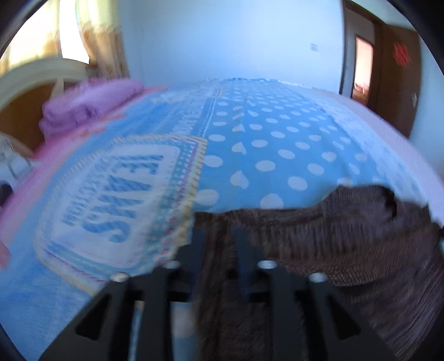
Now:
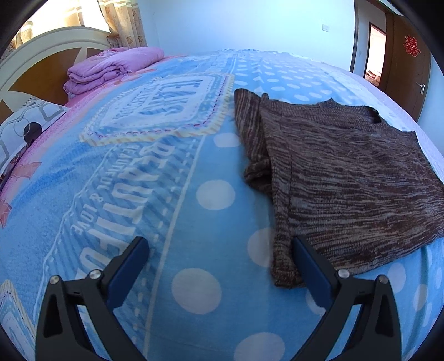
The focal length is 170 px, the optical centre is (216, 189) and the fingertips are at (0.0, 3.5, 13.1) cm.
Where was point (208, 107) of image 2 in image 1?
[159, 236]
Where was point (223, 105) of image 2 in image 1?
[180, 231]
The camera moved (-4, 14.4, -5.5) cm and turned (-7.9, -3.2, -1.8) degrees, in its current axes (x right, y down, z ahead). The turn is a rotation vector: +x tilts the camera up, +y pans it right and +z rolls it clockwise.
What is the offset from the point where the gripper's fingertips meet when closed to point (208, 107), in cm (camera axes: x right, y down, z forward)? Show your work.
In image 1: (159, 236)
Lens distortion: too large to triangulate
Estimated depth ≈ 23.0 cm
Right of the camera ≈ -1.2 cm
Down from the camera ≈ -12.0 cm
From the fingertips = (right, down, depth) - fingertips = (-1.2, -12.0, 23.0) - (0.0, 3.5, 13.1) = (-1.2, -15.5, 9.9) cm
Between the fingers? no
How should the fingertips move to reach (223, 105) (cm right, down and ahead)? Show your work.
In image 1: (180, 231)
Lens distortion: too large to triangulate
Estimated depth ≈ 23.2 cm
Right of the camera ≈ 1.1 cm
Down from the camera ≈ -12.4 cm
From the fingertips = (right, down, depth) - fingertips = (1.1, -12.4, 23.2) - (0.0, 3.5, 13.1) = (1.1, -15.9, 10.1) cm
Between the fingers? no
